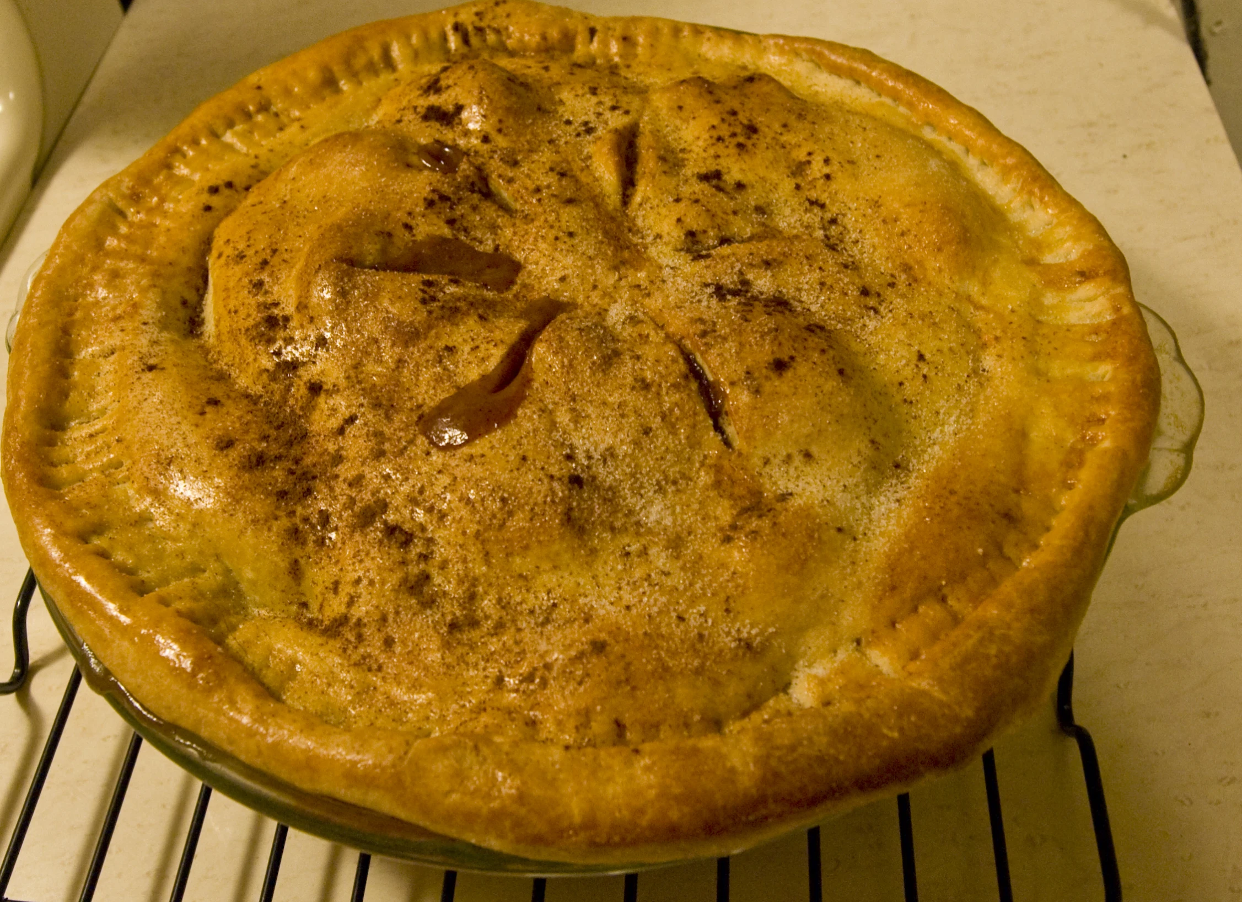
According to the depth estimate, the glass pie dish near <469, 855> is 29.3 cm from the camera.
